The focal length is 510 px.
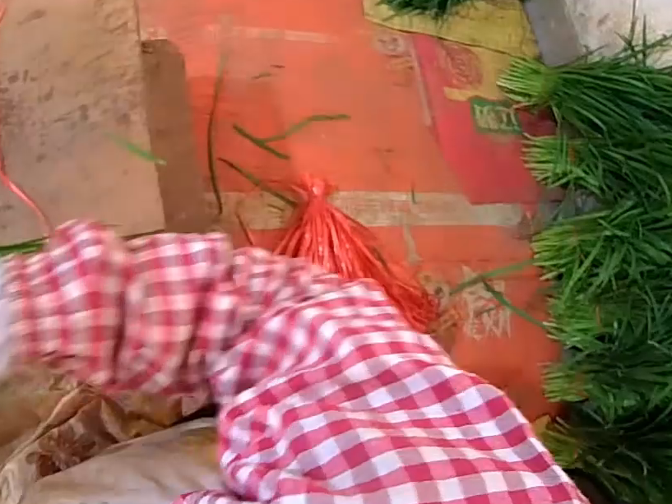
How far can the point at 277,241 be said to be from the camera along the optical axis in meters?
0.846

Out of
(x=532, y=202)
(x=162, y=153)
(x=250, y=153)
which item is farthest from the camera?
(x=532, y=202)

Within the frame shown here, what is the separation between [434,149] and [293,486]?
0.933m

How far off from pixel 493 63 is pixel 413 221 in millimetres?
506

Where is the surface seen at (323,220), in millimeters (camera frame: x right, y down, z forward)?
(-21, -52, 836)

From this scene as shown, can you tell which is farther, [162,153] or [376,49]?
[376,49]

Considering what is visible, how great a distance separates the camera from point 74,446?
32.6 cm

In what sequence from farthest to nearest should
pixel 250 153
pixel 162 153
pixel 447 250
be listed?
pixel 447 250
pixel 250 153
pixel 162 153

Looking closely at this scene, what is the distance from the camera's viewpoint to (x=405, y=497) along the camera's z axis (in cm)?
13.9

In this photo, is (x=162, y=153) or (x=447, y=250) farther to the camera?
(x=447, y=250)

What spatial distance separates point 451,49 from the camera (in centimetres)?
109.0

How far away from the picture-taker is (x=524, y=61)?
1.071 meters

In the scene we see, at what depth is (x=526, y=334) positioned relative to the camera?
1.018m

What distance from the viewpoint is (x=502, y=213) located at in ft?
3.453

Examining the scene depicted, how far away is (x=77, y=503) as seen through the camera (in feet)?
0.668

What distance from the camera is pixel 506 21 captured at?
3.941ft

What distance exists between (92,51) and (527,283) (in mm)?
952

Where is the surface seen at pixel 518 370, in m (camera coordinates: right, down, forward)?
(0.391, 0.252, 1.009)

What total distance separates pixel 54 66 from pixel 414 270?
0.698 m

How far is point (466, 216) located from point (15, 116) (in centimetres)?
83.4

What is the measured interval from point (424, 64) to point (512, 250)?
448mm

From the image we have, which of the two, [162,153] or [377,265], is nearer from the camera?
[162,153]

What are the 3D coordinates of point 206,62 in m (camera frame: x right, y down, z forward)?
(-0.238, -0.353, 0.869)
